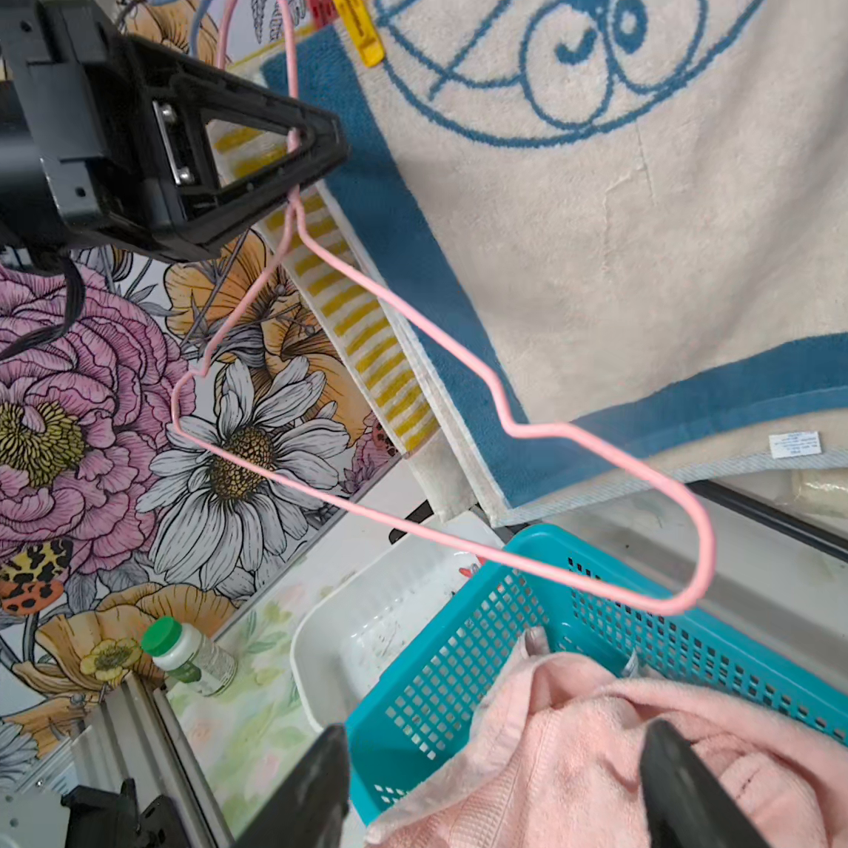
Please give the horizontal and the vertical move that line up the jaws with the yellow clothespin at <371, 48>. I need it in inches.
3 to the left; 6 up
Please give the horizontal and the vertical move that line up the jaws with the pink towel at <529, 810>. I need it in inches.
1 to the right; 11 down
how far ahead of the gripper tips is the pink towel at <529, 810> along its axis
I need it in inches.
6
Guess how far the yellow clothespin at <371, 48> is from the lens. I need it in inches.
10
